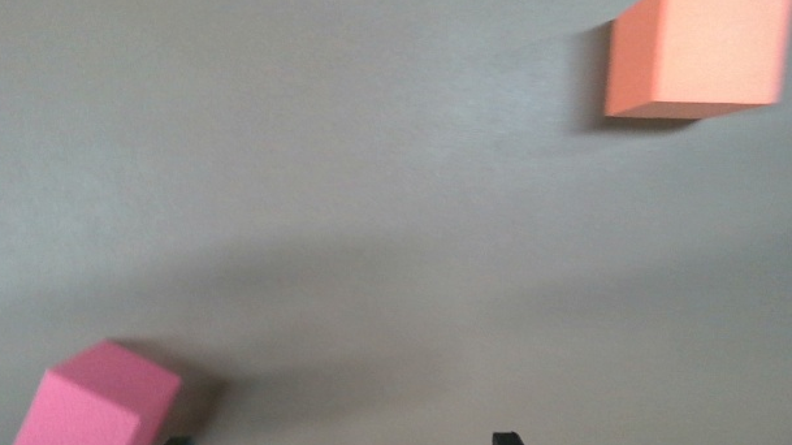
[request] If the goal is to get the orange block located at x=695, y=47 nearer the photo's vertical midline, should I tap its left or right side?
1) right
2) left
[reply] 1
[request] Suppose the robot is aiming for the red block located at x=91, y=419 but is positioned above the orange block located at x=695, y=47 by mistake. To fix this, should it move left or right?
1) right
2) left
[reply] 2
